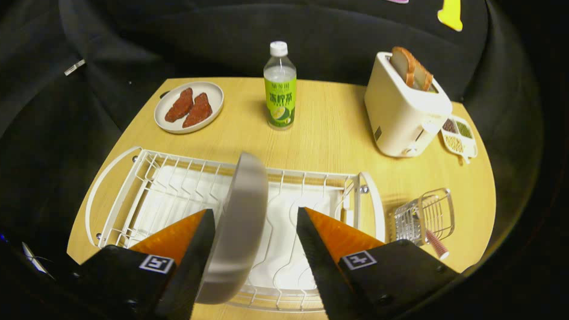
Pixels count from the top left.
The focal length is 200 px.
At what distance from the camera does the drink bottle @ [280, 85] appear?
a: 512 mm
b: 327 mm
b
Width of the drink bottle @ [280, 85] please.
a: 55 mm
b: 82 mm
a
